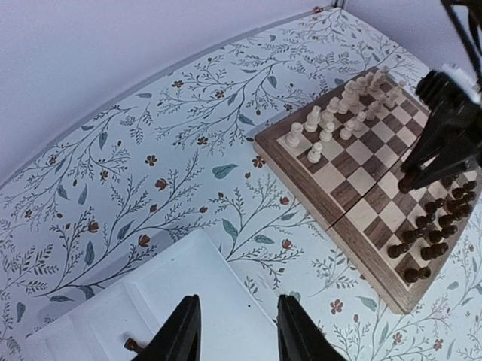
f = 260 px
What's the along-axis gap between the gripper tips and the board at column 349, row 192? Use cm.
Approx. 18.5 centimetres.
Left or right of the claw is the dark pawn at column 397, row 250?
Hmm, right.
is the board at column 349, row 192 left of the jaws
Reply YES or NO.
NO
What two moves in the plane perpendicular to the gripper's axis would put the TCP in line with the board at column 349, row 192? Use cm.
In the tool frame, pointing the fingers straight at the board at column 349, row 192 calls for a shift of 12.8 centimetres to the right and 5.0 centimetres down.
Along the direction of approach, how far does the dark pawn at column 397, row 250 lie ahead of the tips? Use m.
I'd say 0.117 metres.
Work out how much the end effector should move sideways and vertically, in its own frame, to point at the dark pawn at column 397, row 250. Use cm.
It's 17.2 centimetres to the right and 8.6 centimetres down in the gripper's frame.
